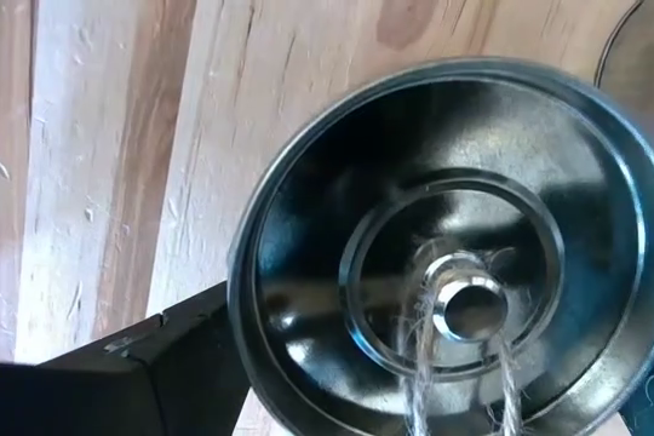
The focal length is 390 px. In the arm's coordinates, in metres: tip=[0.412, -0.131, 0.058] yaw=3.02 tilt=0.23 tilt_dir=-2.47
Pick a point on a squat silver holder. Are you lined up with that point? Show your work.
Squat silver holder: pixel (462, 242)
Going straight down, the gripper lands at: (421, 289)
Gap right in the image ≈ 0.002 m
Gap up in the image ≈ 0.020 m
Image right, in the arm's axes = (cos(yaw), sin(yaw)) = (cos(3.02), sin(3.02)) = (-0.993, 0.121)
Image up, in the arm's axes = (-sin(yaw), cos(yaw)) = (-0.121, -0.993)
Move = gap right × image right + gap up × image up = 0.002 × (-0.993, 0.121) + 0.020 × (-0.121, -0.993) = (-0.004, -0.020) m
Goal = tip + move = (0.412, -0.131) + (-0.004, -0.020) = (0.408, -0.151) m
Length of the move = √((-0.004)² + (-0.020)²) = 0.02040 m
Lined up (within 0.02 m)? 0.02040 ≥ 0.02, so no
